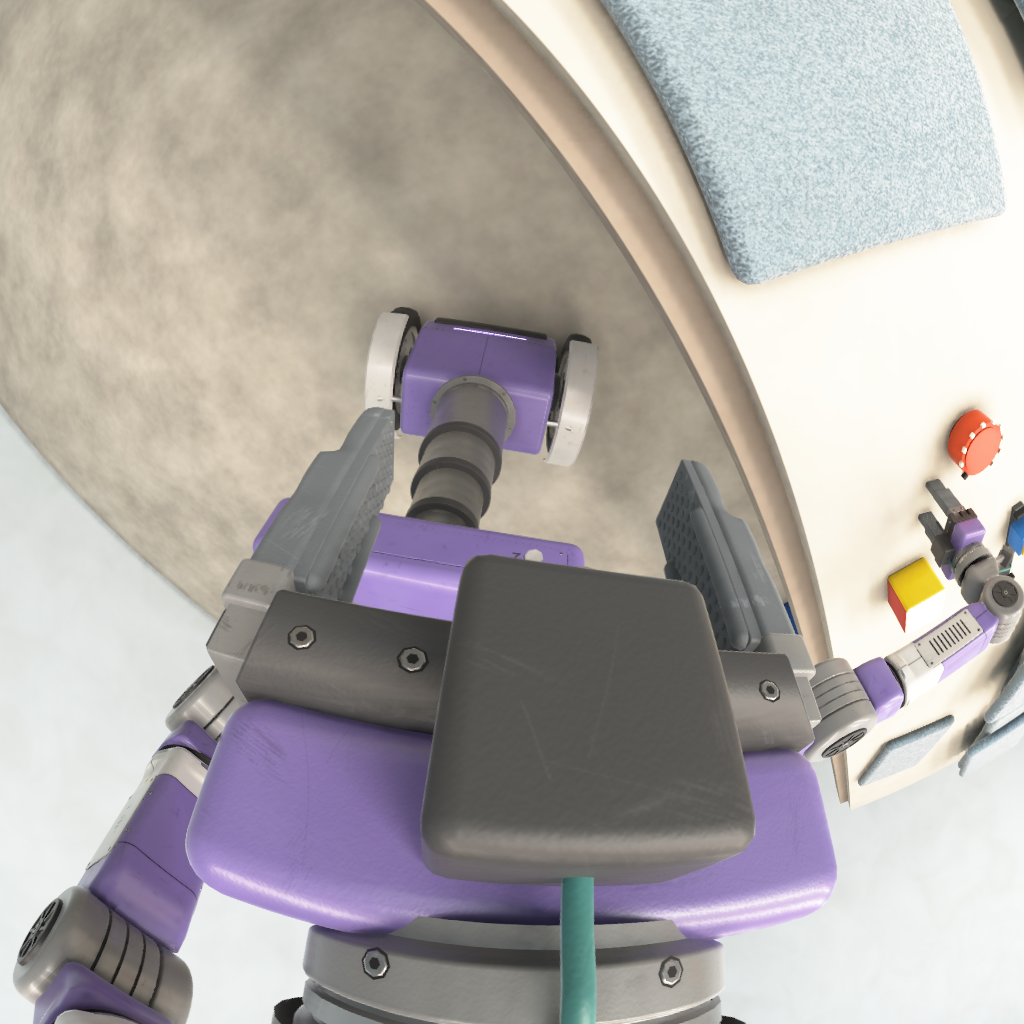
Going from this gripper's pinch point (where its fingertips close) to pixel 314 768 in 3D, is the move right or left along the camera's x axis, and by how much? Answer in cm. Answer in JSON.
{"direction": "left", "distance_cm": 3.3}

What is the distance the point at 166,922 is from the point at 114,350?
199.1 centimetres

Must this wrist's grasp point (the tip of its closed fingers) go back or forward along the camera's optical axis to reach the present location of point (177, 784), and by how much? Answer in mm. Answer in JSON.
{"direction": "forward", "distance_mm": 107}

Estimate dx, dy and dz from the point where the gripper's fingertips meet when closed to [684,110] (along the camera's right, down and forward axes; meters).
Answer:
(0.140, -0.329, 0.126)

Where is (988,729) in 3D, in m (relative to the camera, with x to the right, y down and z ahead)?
(1.958, 0.894, 1.079)

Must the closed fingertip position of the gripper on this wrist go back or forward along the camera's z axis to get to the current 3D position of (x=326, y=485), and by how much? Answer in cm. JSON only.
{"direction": "back", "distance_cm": 4.7}

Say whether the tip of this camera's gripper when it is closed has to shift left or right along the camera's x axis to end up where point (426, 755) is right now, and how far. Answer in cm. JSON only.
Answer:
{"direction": "left", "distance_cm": 1.9}

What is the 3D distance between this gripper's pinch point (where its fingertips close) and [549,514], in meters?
1.557

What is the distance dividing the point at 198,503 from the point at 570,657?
7.327ft

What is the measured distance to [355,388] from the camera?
1.433m

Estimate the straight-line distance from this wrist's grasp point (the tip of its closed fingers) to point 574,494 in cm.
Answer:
150.5

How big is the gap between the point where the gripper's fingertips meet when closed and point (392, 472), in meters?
0.049

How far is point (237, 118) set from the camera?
2.836 ft

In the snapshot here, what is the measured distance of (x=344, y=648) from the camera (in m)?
0.066

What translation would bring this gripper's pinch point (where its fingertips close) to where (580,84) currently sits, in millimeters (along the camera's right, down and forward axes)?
(55, -376, 148)

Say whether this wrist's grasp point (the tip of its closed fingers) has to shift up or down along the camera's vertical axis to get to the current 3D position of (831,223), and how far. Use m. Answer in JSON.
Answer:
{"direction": "up", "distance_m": 0.262}

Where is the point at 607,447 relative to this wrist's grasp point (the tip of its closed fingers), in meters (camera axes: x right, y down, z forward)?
(0.305, -0.196, 1.363)

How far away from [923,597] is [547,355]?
955mm

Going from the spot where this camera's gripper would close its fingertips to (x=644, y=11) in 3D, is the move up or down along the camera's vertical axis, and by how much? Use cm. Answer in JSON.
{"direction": "up", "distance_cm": 40.2}

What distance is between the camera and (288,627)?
6.7 cm
